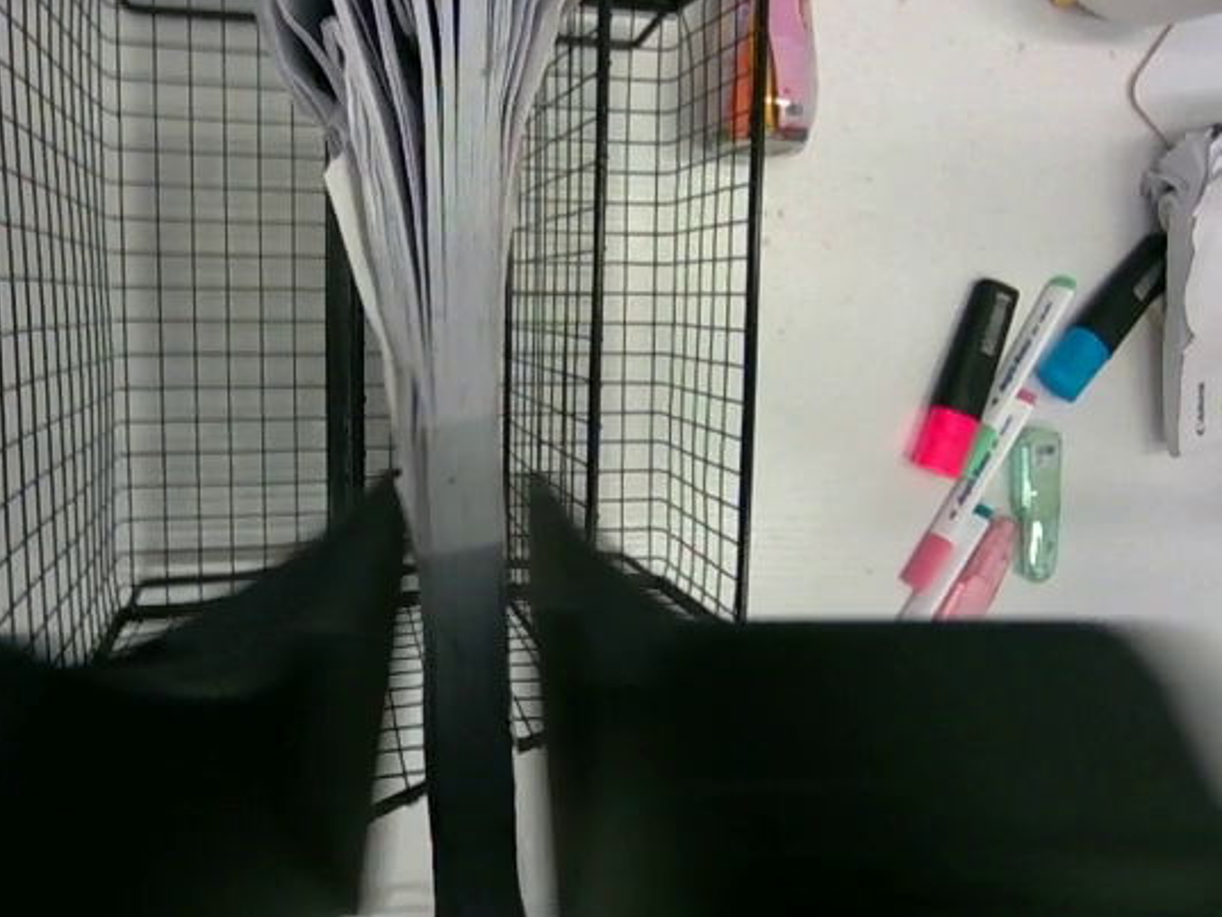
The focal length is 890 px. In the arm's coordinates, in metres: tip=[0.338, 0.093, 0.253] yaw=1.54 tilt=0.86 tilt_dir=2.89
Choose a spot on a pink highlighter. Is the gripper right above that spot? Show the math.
Pink highlighter: pixel (972, 595)
Going straight down, the gripper lands at: (465, 486)
Offset right in the image ≈ 0.326 m
Offset up in the image ≈ -0.113 m
Image right, in the arm's axes = (cos(yaw), sin(yaw)) = (cos(1.54), sin(1.54)) = (0.031, 1.000)
Image up, in the arm's axes = (-sin(yaw), cos(yaw)) = (-1.000, 0.031)
Move = offset right × image right + offset up × image up = 0.326 × (0.031, 1.000) + (-0.113) × (-1.000, 0.031) = (0.123, 0.322) m
Goal = tip + move = (0.338, 0.093) + (0.123, 0.322) = (0.461, 0.415) m
Length of the move = √(0.123² + 0.322²) = 0.345 m
Lined up (within 0.02 m)? 0.345 ≥ 0.02, so no
